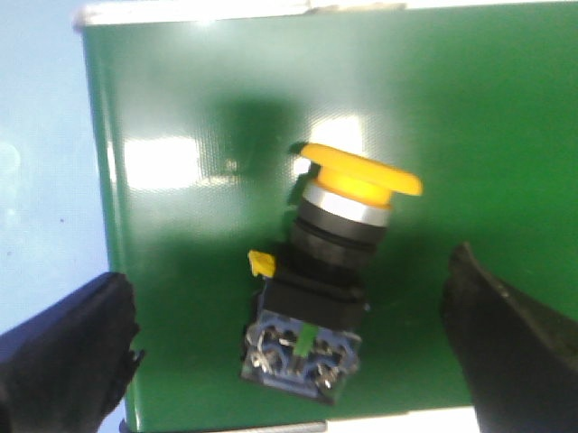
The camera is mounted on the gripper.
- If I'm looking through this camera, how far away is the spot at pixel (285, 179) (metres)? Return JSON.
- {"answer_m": 0.159}
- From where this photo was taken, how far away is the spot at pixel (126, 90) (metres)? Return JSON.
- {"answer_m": 0.153}
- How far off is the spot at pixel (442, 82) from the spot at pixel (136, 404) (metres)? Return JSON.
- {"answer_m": 0.162}
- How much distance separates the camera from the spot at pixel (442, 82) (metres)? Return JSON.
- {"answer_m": 0.156}
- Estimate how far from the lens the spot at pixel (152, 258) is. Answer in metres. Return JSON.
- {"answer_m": 0.162}
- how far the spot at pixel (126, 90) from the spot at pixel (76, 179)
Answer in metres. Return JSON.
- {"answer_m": 0.047}
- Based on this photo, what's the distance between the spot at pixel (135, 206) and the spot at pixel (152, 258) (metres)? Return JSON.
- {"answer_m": 0.020}
